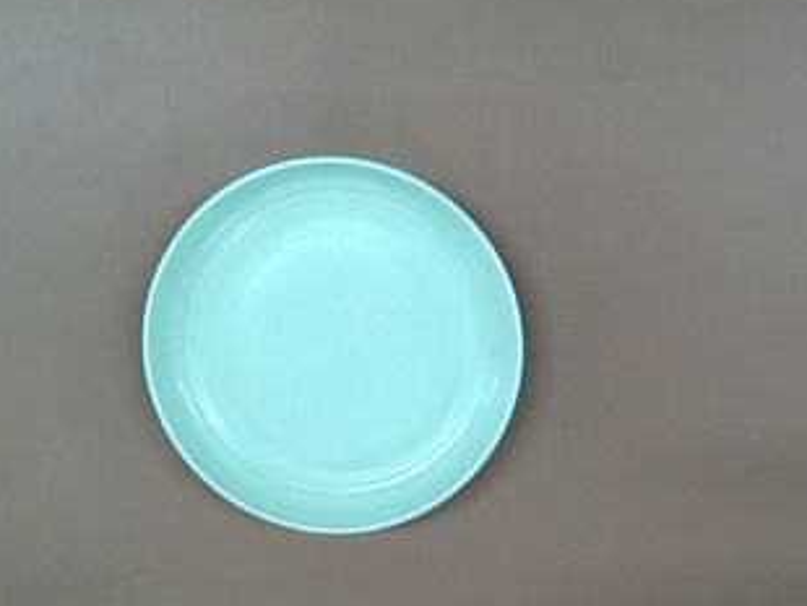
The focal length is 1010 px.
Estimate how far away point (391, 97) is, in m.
0.526
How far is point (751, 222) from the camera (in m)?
0.540
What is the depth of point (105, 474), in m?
0.568
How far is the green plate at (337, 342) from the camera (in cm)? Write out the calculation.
Physical span ≈ 20.0 cm
Opposite edges: (141, 345), (524, 345)
Apparent span = 524 - 141 = 383 px
Depth = focal length · physical span / apparent span = 1010 · 20.0 / 383 = 52.7 cm
